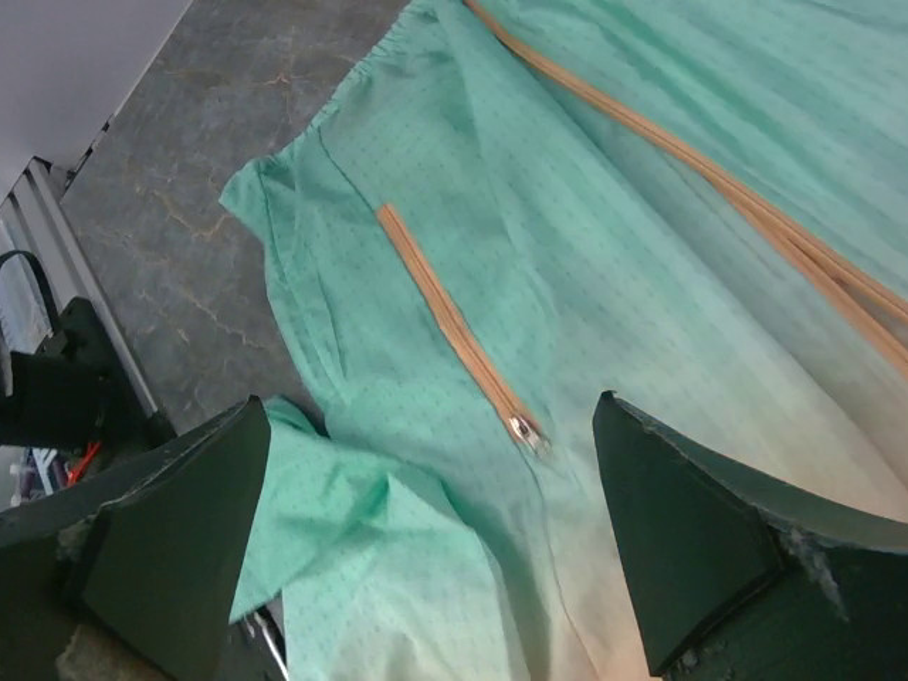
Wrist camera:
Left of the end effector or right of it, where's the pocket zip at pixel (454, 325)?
right
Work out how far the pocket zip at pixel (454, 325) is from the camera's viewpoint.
300 millimetres
